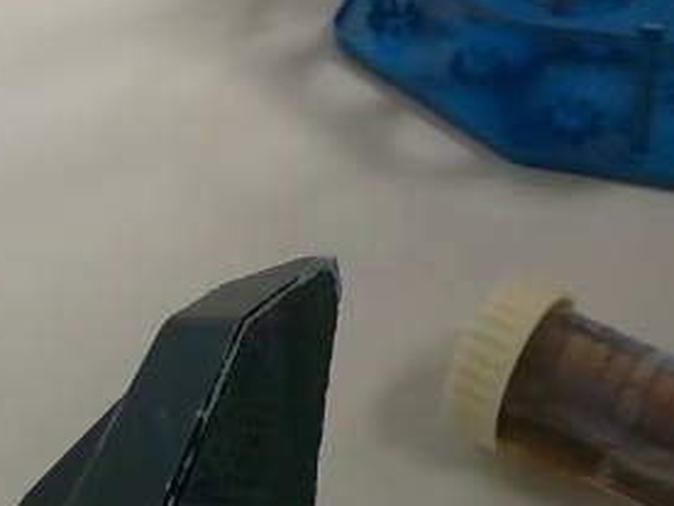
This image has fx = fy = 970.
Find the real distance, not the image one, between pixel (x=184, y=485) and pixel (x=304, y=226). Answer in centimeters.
17.7 centimeters
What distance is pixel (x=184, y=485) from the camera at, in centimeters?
6.6 centimeters
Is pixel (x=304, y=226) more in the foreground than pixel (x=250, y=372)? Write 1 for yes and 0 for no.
0
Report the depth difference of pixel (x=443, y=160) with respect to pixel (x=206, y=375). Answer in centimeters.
17.9 centimeters
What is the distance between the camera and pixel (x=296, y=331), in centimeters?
9.2 centimeters
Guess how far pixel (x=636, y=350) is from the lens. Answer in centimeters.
17.6 centimeters
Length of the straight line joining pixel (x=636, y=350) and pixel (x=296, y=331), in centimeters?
10.3 centimeters
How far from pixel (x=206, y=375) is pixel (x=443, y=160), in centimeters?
18.6 centimeters
